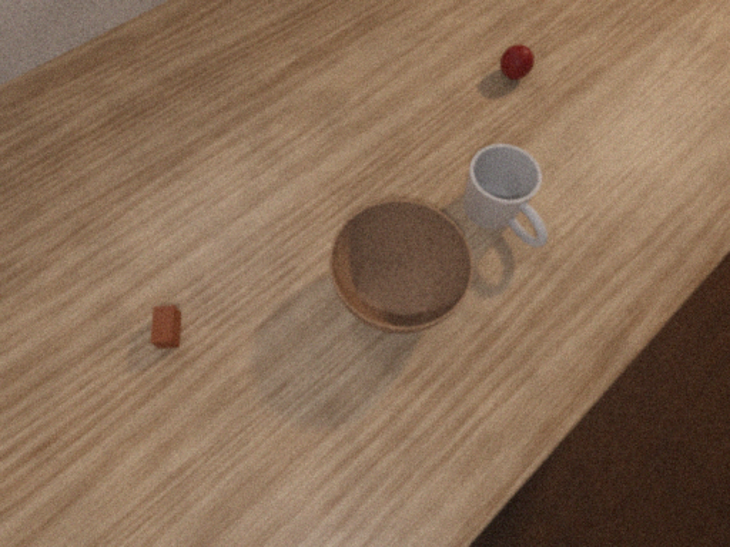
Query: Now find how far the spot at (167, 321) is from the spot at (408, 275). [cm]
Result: 23.4
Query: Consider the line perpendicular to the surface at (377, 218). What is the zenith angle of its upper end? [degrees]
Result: 76
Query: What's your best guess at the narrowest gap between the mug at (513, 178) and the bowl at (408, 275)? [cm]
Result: 4.8
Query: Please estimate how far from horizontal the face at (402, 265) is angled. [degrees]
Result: 0
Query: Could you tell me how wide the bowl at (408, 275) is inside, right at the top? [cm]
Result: 12.3
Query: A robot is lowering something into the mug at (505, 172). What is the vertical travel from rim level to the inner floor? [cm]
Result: 5.8
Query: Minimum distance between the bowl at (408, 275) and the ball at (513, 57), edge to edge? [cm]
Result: 25.3
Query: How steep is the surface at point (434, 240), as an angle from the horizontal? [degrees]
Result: 67
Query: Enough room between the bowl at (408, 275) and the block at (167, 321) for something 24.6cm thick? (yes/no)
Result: No
